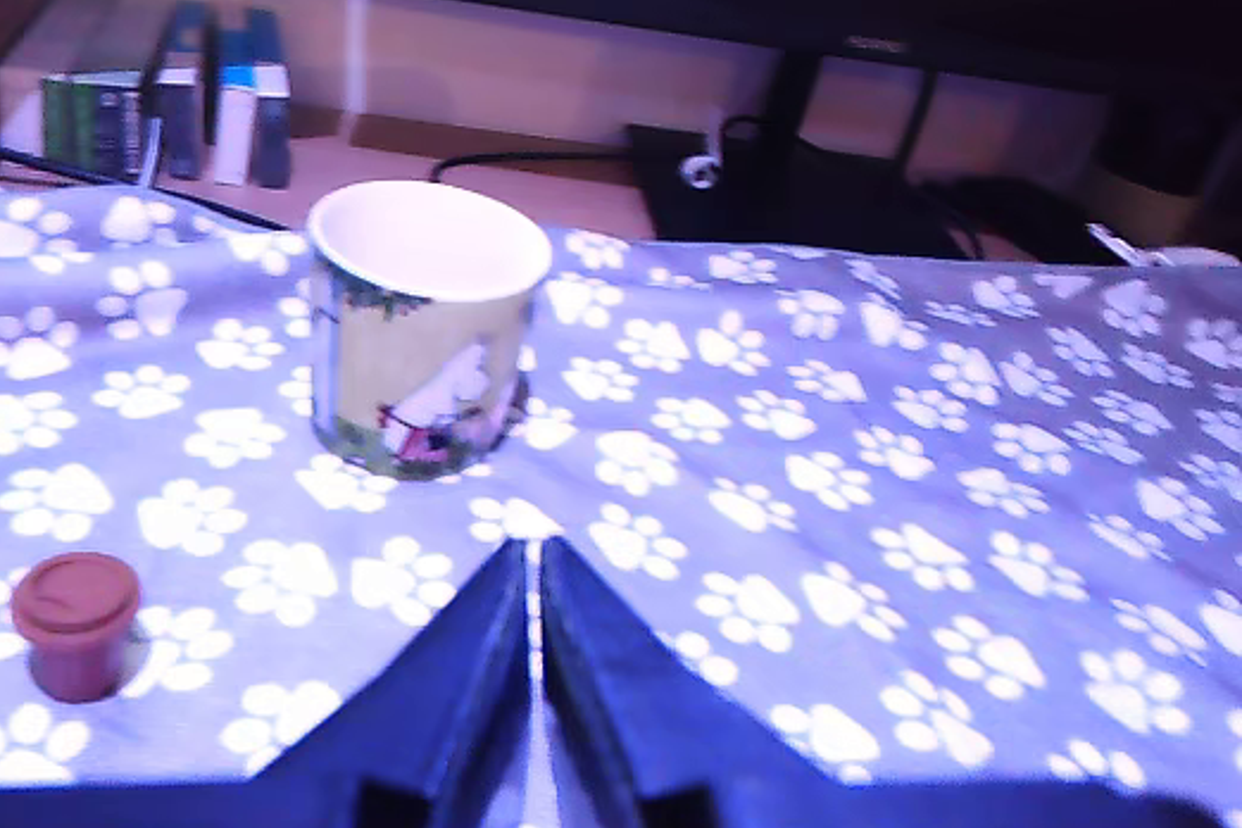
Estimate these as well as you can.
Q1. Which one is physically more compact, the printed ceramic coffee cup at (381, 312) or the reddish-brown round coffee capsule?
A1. the reddish-brown round coffee capsule

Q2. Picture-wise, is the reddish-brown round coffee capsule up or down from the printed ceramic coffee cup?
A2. down

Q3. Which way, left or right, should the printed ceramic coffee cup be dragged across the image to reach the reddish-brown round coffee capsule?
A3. left

